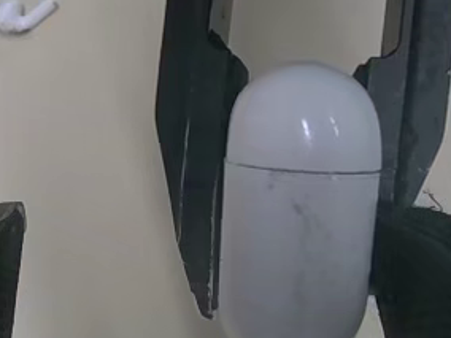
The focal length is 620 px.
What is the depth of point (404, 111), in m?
0.109
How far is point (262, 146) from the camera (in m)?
0.087
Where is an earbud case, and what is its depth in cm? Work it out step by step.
Location: (302, 230)
Opposite edges: (221, 212), (373, 222)
Apparent span = sqrt((373 - 221)**2 + (222 - 212)**2) = 152 px
Real span ~ 2.2 cm
Distance = focal length * real span / apparent span = 620 * 2.2 / 152 = 9.0 cm
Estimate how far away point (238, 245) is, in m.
0.091
